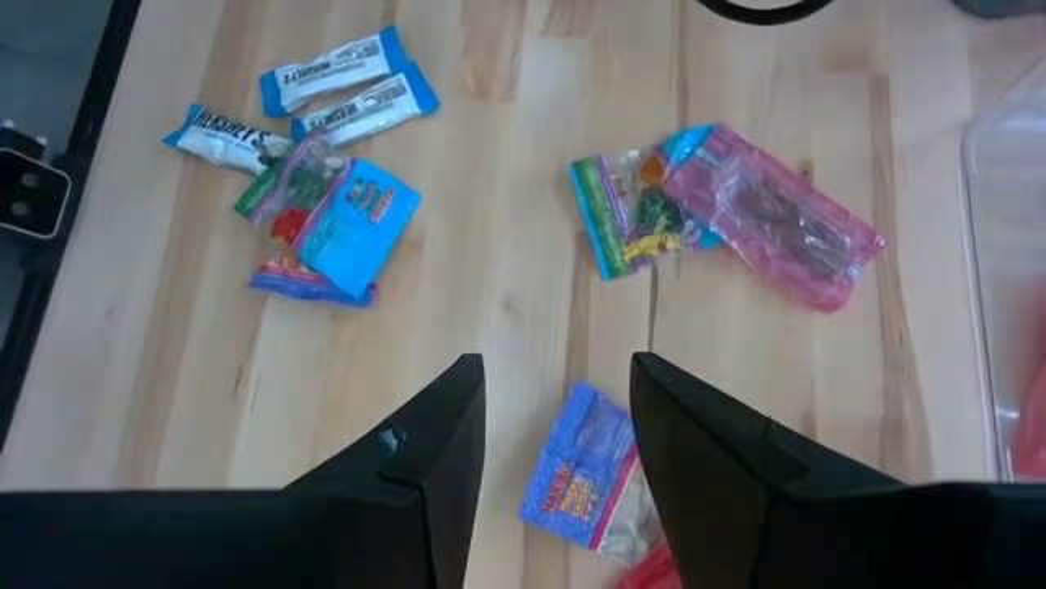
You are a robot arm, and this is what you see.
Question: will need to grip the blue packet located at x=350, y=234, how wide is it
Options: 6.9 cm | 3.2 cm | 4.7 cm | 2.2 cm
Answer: 4.7 cm

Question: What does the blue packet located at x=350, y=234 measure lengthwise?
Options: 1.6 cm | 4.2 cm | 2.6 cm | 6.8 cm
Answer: 6.8 cm

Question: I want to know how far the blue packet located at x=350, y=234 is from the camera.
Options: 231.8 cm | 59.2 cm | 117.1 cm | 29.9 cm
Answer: 29.9 cm

